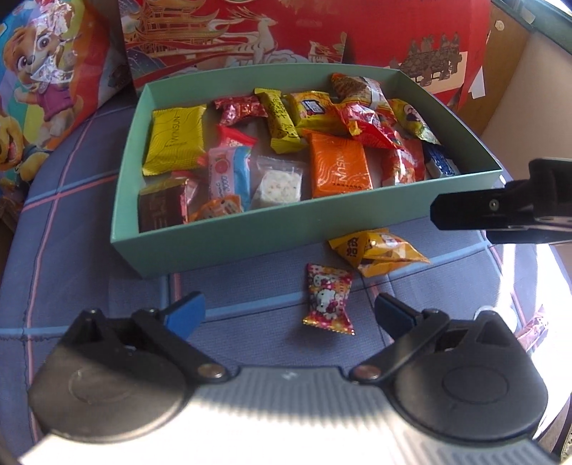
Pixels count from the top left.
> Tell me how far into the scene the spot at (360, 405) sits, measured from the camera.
48 millimeters
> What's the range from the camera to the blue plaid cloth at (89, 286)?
179 millimeters
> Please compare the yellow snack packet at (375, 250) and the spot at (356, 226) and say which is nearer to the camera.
the yellow snack packet at (375, 250)
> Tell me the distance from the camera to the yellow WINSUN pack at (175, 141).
248 millimeters
